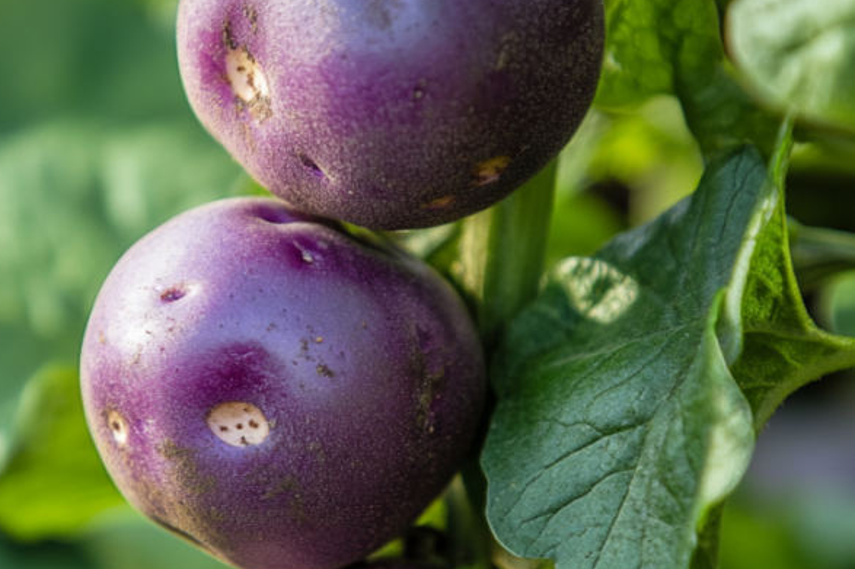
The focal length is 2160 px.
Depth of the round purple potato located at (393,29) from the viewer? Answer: 0.260m.
